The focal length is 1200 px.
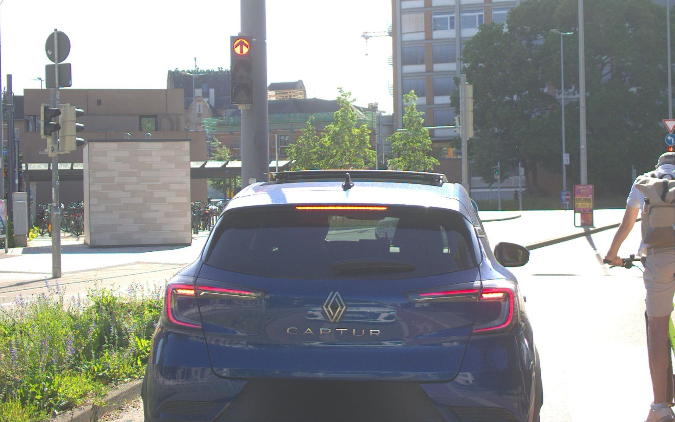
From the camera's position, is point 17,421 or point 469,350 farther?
point 17,421

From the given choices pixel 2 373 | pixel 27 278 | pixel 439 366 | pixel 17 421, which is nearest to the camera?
pixel 439 366

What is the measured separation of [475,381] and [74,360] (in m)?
3.58

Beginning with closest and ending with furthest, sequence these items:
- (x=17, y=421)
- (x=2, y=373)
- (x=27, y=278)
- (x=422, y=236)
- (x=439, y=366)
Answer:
(x=439, y=366)
(x=422, y=236)
(x=17, y=421)
(x=2, y=373)
(x=27, y=278)

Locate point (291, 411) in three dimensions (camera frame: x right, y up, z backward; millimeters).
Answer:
(-176, -825, -4896)

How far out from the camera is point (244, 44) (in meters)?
14.1

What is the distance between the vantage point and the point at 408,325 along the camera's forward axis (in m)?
4.94

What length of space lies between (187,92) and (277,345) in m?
66.4

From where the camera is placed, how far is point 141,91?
69785 mm

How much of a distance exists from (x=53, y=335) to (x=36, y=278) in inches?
496

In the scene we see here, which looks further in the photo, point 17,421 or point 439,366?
point 17,421

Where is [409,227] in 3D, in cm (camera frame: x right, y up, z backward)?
(32, -9, -518)

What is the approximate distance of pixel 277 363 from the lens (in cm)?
498

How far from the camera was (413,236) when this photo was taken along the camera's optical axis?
205 inches

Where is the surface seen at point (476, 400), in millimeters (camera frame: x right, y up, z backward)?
(585, -794, -4980)

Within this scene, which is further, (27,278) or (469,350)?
(27,278)

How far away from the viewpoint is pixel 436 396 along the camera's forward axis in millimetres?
4894

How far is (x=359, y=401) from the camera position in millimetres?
5041

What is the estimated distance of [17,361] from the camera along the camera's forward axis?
8.37 m

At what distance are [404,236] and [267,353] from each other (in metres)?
0.78

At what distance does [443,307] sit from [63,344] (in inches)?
181

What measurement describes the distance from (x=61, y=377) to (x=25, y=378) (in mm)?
512

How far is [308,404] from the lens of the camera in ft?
16.7
